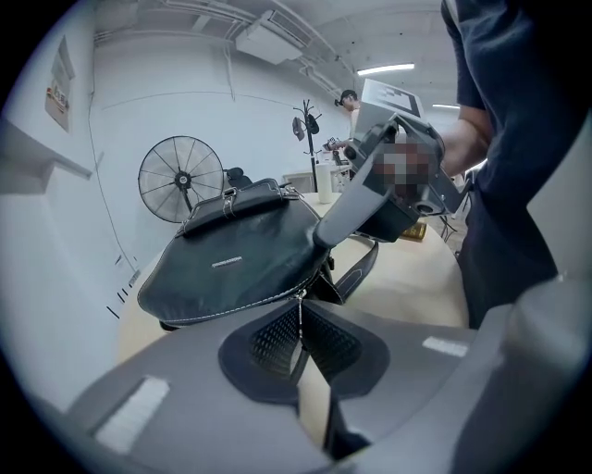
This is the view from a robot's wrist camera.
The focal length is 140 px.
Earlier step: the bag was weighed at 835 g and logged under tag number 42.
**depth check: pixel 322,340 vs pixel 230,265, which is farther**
That would be pixel 230,265.

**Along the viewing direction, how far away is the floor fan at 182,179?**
994 mm from the camera.

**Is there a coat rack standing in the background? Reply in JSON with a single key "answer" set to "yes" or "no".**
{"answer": "yes"}

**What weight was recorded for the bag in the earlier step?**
835 g

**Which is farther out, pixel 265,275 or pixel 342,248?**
Pixel 342,248 is the farther one.

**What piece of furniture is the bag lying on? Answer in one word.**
Table

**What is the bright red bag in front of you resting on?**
The bag is dark, almost black, rather than bright red, and it is resting on a table.

